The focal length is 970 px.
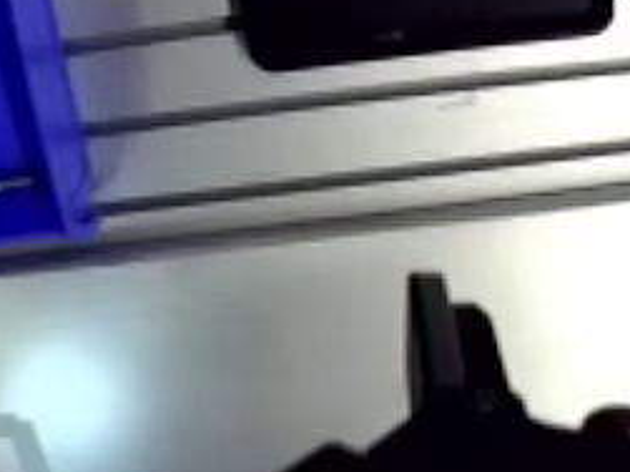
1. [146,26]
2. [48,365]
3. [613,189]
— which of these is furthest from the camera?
[48,365]

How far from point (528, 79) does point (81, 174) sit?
258mm

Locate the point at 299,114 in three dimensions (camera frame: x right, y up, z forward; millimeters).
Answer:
(-8, 68, 537)

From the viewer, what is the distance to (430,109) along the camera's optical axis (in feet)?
1.762

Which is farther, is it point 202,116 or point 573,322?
point 573,322

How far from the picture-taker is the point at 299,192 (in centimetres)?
56.1

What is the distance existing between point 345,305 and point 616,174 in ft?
0.595

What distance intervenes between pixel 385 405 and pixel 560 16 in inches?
10.61

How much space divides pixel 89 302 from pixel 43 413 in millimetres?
96

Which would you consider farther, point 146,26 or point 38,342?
point 38,342

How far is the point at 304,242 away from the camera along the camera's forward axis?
1.846 ft

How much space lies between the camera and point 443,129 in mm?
542

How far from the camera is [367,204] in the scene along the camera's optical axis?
564 mm

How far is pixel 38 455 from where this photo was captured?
0.633 meters

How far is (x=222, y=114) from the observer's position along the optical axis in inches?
21.32

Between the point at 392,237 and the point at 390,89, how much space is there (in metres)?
0.088

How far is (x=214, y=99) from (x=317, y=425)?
227 mm

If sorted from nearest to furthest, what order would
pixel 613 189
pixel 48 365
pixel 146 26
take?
pixel 146 26, pixel 613 189, pixel 48 365

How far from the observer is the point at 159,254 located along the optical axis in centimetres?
56.6

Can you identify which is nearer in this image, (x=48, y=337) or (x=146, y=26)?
(x=146, y=26)

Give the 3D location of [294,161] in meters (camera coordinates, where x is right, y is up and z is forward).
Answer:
(-0.011, 0.042, 0.550)

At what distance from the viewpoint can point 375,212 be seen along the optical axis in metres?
0.567

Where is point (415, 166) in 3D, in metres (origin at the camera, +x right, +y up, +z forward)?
(0.058, 0.040, 0.556)
